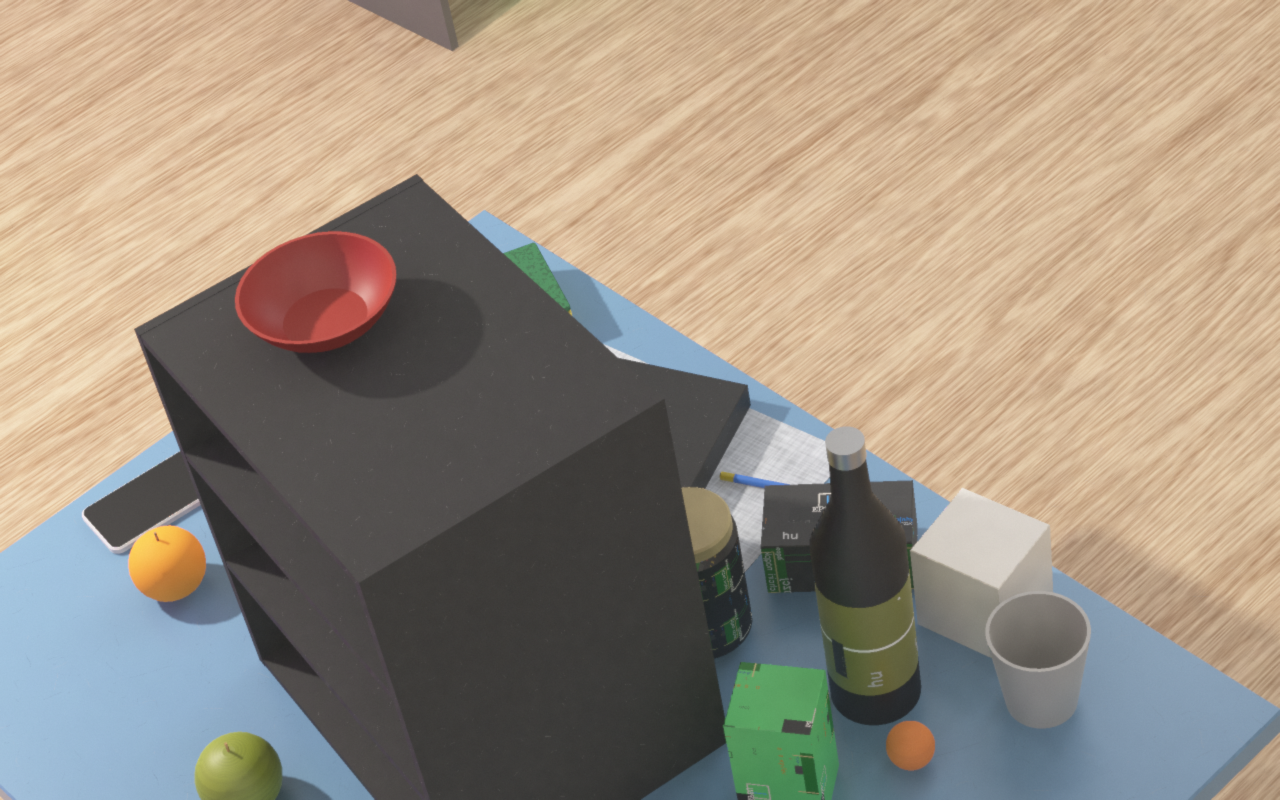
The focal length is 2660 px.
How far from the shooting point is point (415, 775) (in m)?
2.043

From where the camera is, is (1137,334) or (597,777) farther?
(1137,334)

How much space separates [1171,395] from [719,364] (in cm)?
92.8

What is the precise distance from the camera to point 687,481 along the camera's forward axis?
2377mm

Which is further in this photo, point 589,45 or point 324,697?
point 589,45

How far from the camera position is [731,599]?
2222 millimetres

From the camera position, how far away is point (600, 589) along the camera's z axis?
6.541ft

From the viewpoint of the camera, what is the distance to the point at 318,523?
1.879 metres

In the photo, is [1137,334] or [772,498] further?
[1137,334]

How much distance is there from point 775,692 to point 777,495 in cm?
27.4

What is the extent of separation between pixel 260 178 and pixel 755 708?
6.316ft

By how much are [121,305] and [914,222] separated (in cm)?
108.6

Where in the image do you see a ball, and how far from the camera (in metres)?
[910,745], 2.129 metres

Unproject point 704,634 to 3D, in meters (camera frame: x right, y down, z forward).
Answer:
(0.051, 0.185, 2.101)

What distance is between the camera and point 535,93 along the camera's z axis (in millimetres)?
3845

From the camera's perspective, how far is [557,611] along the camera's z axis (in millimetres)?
1978

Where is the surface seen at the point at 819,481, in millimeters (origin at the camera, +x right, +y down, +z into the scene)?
(162, 73, 2393)

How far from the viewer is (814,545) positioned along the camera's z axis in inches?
81.95
